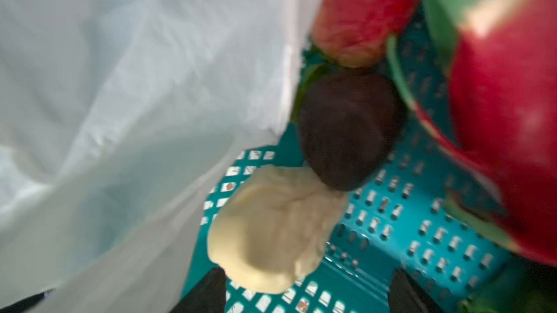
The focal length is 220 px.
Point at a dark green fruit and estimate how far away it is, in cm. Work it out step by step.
Position in the image: (351, 119)
Edge pixels: (302, 104), (391, 148)
Apparent span = √((391 - 302)² + (148 - 104)²) = 99 px
Real span ≈ 4.5 cm
Depth = focal length × real span / apparent span = 220 × 4.5 / 99 = 10.0 cm
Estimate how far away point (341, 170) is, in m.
0.105
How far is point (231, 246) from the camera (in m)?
0.107
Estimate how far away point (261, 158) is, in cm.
15.1
